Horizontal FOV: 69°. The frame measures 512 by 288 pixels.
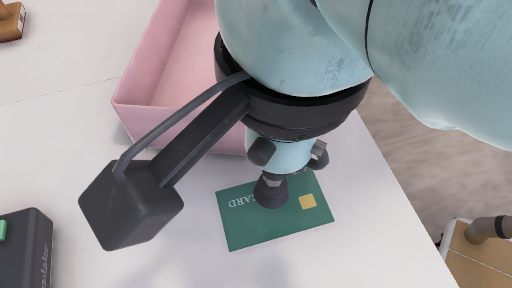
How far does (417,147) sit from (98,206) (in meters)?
1.372

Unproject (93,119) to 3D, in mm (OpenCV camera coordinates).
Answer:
(-164, -25, 376)

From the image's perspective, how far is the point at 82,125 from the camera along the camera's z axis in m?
0.372

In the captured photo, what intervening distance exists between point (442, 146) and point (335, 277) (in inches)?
48.57

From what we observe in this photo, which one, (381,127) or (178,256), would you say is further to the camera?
(381,127)

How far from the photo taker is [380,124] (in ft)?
4.641

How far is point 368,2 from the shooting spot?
0.199 feet

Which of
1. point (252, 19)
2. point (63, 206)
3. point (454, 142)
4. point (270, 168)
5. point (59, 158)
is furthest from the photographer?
point (454, 142)

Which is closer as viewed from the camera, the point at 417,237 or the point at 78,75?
the point at 417,237

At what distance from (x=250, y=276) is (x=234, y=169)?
9.4 cm

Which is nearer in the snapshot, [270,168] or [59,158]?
[270,168]

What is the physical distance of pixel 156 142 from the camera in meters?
0.337

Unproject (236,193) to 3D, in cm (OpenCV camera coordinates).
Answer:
(-1.6, 4.2, 31.3)

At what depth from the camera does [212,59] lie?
409 millimetres

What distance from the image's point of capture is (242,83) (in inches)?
5.74

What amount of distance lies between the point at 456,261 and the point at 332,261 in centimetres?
85.8

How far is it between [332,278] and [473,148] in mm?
1277

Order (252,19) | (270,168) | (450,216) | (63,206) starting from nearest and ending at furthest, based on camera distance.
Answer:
(252,19), (270,168), (63,206), (450,216)

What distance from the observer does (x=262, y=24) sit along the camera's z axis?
0.115 meters

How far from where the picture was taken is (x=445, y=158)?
1307 millimetres

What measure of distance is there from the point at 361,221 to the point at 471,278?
0.840 meters

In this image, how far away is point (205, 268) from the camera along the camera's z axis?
0.280 m

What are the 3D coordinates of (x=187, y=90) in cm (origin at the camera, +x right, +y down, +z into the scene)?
(-7.1, -5.5, 38.4)
